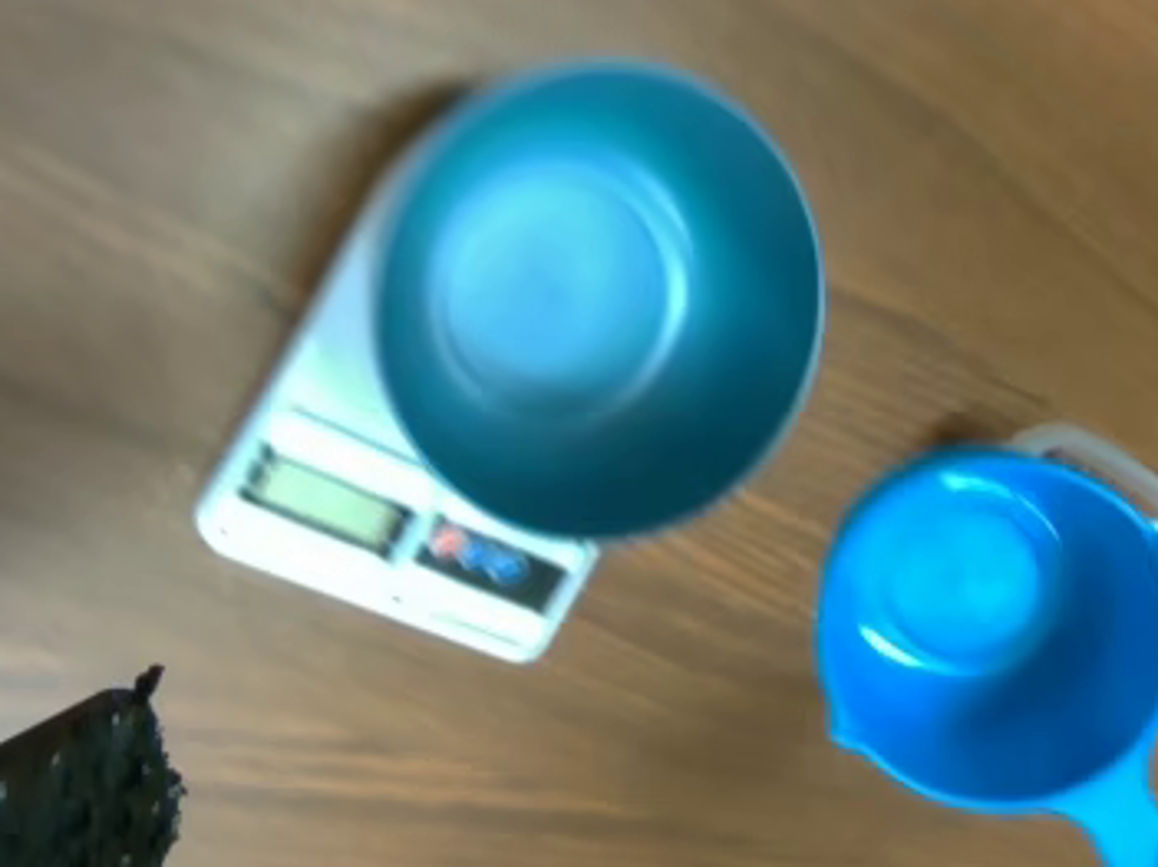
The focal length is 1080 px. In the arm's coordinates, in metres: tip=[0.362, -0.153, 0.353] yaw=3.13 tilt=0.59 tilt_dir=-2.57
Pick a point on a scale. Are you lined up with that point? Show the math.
Scale: at (321, 509)
Going straight down, the gripper lands at: (227, 340)
Gap right in the picture ≈ 0.029 m
Gap up in the picture ≈ -0.065 m
Picture right, in the arm's axes = (cos(yaw), sin(yaw)) = (cos(3.13), sin(3.13)) = (-1.000, 0.012)
Picture up, in the arm's axes = (-sin(yaw), cos(yaw)) = (-0.012, -1.000)
Move = gap right · picture right + gap up · picture up = 0.029 · (-1.000, 0.012) + (-0.065) · (-0.012, -1.000) = (-0.028, 0.065) m
New position = tip + move = (0.362, -0.153) + (-0.028, 0.065) = (0.334, -0.088) m
Length of the move = √((-0.028)² + 0.065²) = 0.071 m
Lined up (within 0.02 m)? 0.071 ≥ 0.02, so no
